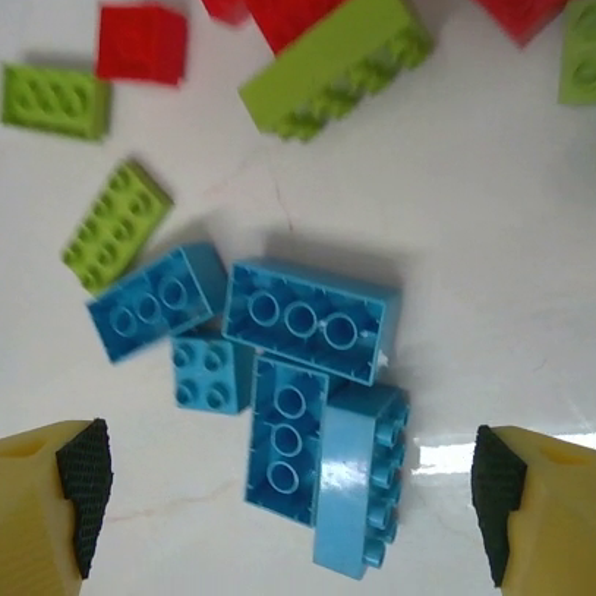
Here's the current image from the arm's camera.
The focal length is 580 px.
A guess about which side of the small square blue brick at <174, 295> the lime green brick at <353, 53> is on turned out correct. Which side was guessed, right or left?
Answer:
Right
False or true: from the camera, it is false that the light blue brick at <214, 368> is right of the lime green brick at <353, 53>?
Answer:
True
After a quarter turn clockwise of the image, which of the lime green brick at <353, 53> or the light blue brick at <214, 368> lies closer to the right edge?
Answer:
The lime green brick
Cropping in from just one edge, from which edge, top or bottom, would the small square blue brick at <174, 295> survive longer than the lime green brick at <353, 53>?
Answer:
Top
Compared with the right side of the image, does the left side show less or more of the small square blue brick at <174, 295>?
Answer:
More
